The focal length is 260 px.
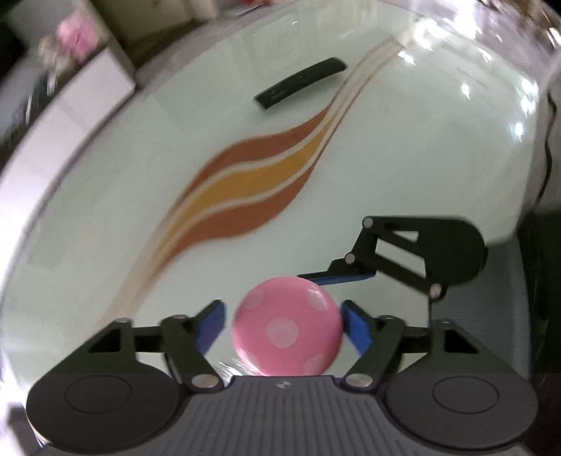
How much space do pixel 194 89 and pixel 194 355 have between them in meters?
0.489

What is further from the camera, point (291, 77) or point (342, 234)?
point (291, 77)

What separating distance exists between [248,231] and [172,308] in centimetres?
13.2

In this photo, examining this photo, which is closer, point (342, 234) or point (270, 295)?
point (270, 295)

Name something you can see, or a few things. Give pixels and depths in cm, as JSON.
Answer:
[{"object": "black remote", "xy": [302, 82], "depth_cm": 34.9}, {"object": "table", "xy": [403, 158], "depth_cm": 30.1}]

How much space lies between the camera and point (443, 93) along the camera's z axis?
328 millimetres

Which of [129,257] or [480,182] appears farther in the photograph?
[129,257]

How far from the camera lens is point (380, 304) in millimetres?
255

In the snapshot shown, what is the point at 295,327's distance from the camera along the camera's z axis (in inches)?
4.82

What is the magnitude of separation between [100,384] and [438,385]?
0.286 feet

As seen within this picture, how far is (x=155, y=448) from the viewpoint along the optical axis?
0.034 m

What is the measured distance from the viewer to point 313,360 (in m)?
0.118

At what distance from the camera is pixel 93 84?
92.0cm

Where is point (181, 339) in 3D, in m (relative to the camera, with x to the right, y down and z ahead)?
(-0.035, 0.033, 0.080)

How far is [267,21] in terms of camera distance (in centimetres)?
47.5

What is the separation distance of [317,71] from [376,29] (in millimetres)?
256

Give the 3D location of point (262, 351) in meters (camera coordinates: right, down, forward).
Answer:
(-0.010, 0.054, 0.122)

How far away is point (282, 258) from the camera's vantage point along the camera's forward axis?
28.8cm
